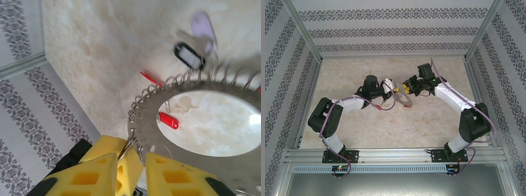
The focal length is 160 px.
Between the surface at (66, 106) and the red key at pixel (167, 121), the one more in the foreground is the red key at pixel (167, 121).
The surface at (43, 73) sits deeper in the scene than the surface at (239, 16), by 588 millimetres.
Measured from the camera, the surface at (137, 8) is 231 millimetres away.
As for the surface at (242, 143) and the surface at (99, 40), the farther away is the surface at (99, 40).
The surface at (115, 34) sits 296 millimetres from the camera.
